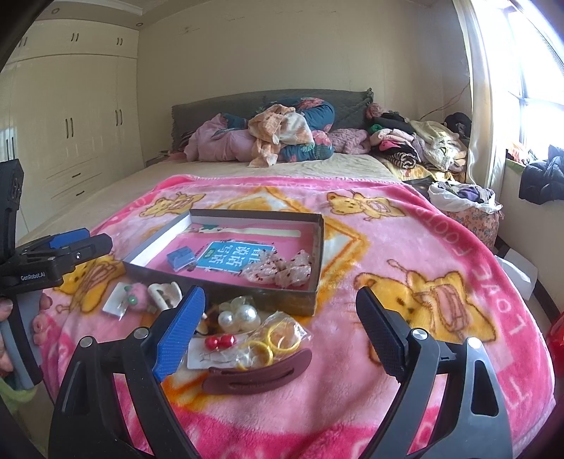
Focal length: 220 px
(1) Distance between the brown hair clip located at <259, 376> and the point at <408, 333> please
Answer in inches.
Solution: 5.6 inches
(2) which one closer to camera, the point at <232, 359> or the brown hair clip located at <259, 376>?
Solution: the brown hair clip located at <259, 376>
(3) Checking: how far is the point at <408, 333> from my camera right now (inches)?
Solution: 2.7 inches
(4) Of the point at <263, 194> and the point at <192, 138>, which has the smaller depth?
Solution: the point at <263, 194>
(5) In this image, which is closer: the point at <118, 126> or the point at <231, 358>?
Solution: the point at <231, 358>
